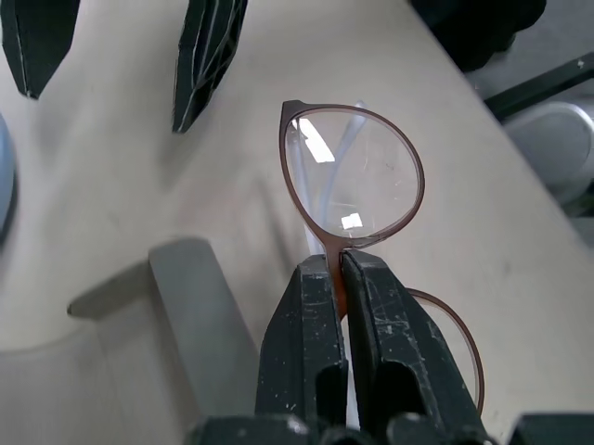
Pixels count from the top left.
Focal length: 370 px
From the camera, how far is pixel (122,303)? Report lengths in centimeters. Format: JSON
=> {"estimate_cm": 16}
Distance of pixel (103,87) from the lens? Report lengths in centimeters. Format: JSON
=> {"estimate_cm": 21}
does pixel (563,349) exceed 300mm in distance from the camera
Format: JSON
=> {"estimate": false}
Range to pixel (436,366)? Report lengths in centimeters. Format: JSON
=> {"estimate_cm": 6}
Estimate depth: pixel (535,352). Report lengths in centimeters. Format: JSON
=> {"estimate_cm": 13}
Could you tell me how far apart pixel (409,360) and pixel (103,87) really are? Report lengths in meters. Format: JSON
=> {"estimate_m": 0.22}
